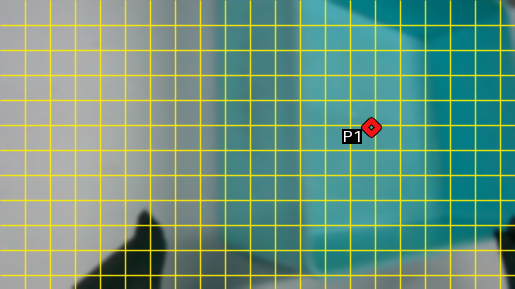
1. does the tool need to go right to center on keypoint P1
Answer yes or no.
yes
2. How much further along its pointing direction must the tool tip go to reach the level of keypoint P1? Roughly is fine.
roughly 27 centimetres
